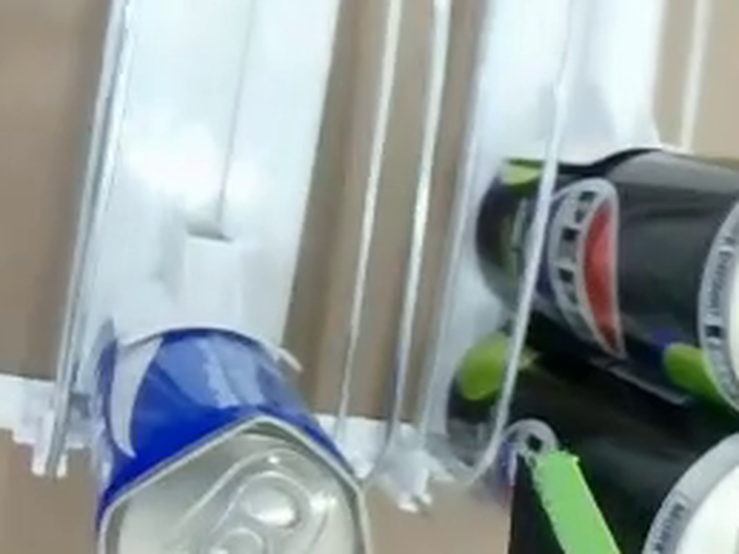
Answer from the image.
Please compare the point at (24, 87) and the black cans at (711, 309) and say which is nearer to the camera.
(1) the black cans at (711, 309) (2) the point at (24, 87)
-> (1)
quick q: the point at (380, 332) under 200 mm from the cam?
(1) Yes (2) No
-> (2)
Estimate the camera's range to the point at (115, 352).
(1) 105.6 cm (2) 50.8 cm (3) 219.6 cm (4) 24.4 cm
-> (4)
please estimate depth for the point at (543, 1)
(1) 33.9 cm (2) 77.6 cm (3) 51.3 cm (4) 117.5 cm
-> (1)
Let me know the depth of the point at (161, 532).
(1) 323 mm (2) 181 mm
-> (2)
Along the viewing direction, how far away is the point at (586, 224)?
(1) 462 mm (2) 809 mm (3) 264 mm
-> (3)
